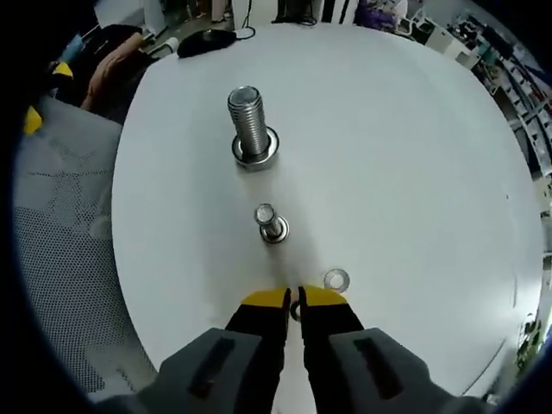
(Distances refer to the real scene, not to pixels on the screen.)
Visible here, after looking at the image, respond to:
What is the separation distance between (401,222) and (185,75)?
1.108ft

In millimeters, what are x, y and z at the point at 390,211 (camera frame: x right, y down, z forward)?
(90, 6, 140)

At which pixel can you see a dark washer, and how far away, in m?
[295,309], 0.120 m

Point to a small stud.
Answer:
[269,222]

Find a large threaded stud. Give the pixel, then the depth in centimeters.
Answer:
[251, 124], 9.8 centimeters

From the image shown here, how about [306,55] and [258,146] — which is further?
[306,55]

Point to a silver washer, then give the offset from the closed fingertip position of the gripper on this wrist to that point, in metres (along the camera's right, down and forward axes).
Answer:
[335,279], offset (0.026, 0.002, -0.001)

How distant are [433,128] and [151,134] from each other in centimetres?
36.1

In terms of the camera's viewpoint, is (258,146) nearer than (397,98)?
Yes

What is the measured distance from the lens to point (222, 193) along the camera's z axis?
14.4 centimetres

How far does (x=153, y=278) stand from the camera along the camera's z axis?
12.5 cm

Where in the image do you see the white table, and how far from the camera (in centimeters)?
(414, 172), 15.0 centimeters

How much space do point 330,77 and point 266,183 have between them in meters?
0.163

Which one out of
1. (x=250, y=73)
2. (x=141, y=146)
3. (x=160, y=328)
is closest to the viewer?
(x=160, y=328)

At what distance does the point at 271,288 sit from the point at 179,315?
90 millimetres

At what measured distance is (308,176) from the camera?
5.78 inches

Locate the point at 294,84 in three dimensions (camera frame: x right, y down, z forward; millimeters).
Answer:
(9, -139, 177)

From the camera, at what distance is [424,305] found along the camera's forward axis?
4.58 inches

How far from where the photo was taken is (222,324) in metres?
0.117

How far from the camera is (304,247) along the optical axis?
0.133 meters

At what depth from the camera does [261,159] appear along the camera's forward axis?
0.425 ft

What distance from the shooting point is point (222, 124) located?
162 mm
